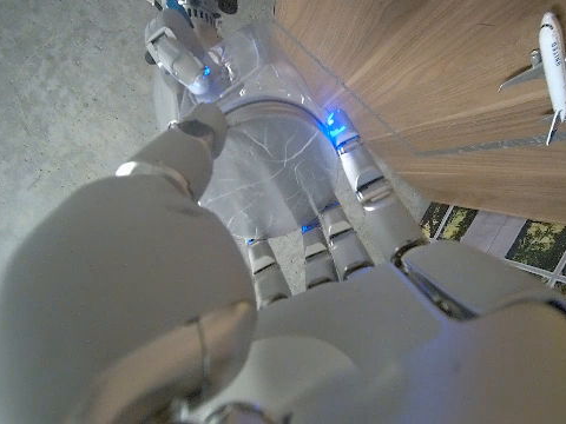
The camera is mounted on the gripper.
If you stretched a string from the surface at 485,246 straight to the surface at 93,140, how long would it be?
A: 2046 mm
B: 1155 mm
B
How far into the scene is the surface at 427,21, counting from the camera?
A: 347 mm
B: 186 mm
A
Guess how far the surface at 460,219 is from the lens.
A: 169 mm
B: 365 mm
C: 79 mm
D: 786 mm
D
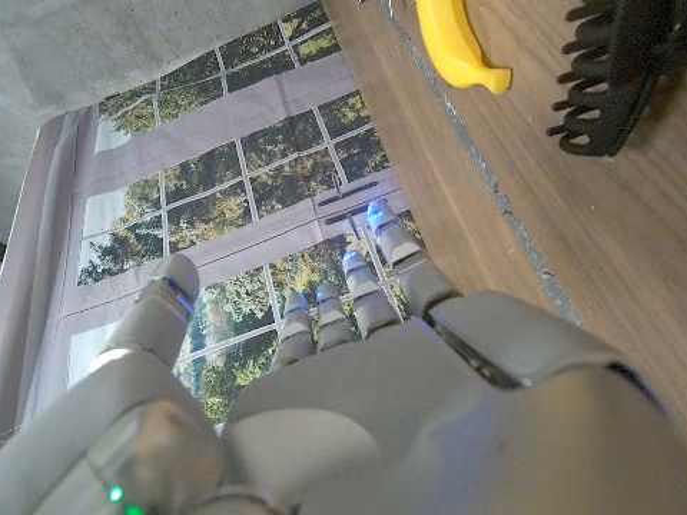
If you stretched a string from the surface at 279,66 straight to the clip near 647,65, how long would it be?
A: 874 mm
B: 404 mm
A
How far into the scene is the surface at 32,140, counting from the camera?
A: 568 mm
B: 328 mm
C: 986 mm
C
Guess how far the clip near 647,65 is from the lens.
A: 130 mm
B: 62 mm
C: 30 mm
A
